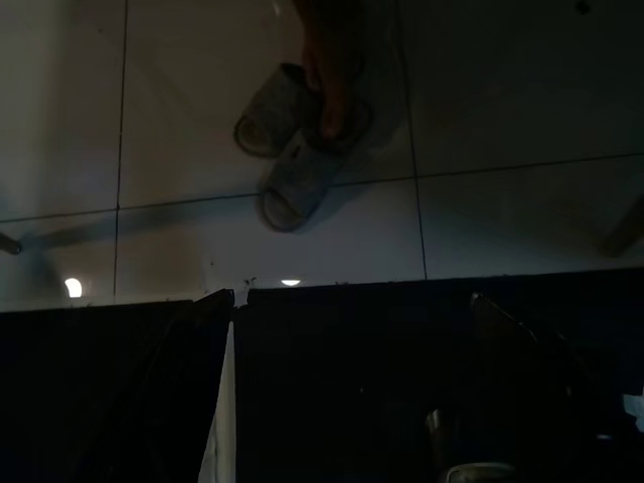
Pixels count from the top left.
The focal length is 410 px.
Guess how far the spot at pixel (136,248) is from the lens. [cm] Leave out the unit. 71.9
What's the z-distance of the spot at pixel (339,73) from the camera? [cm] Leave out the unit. 63.6
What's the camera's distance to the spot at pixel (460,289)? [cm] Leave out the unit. 63.6
